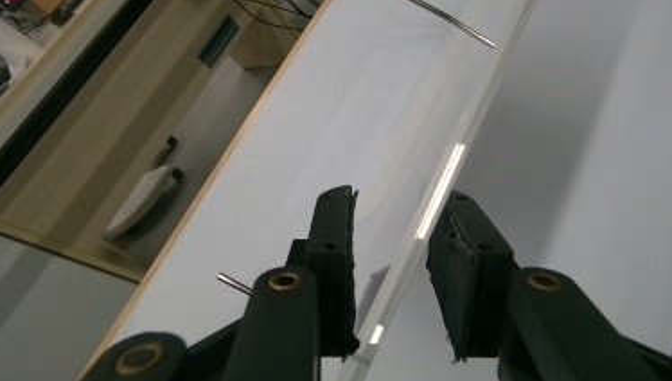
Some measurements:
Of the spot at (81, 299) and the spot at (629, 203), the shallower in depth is the spot at (629, 203).
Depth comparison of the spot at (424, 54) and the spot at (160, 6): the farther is the spot at (160, 6).
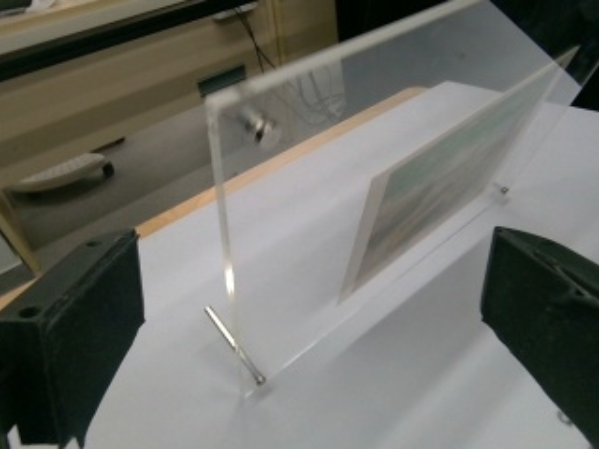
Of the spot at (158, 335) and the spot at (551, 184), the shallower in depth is the spot at (158, 335).
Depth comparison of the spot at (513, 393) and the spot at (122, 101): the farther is the spot at (122, 101).
